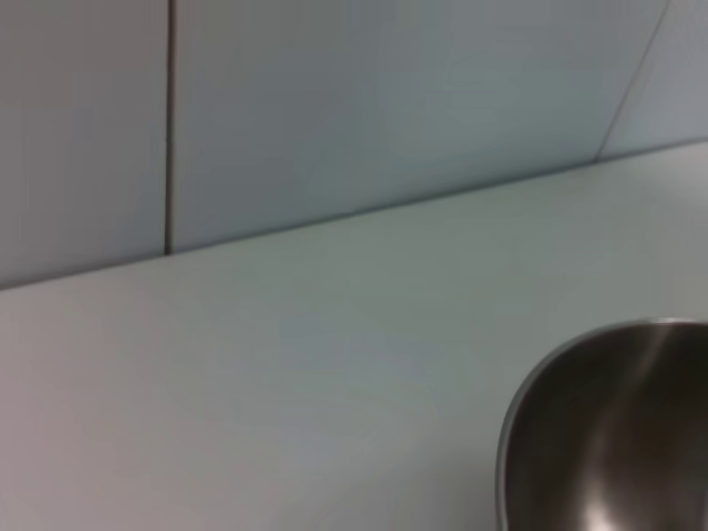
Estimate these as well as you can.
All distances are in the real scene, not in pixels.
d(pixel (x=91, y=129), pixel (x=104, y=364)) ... 0.113 m.
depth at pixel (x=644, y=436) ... 0.280 m.
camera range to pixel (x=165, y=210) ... 0.379 m.
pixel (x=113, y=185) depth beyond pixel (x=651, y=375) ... 0.078 m.
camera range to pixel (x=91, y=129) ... 0.328 m.
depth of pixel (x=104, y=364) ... 0.324 m.
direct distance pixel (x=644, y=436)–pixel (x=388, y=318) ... 0.148 m.
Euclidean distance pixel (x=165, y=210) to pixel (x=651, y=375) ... 0.259 m.
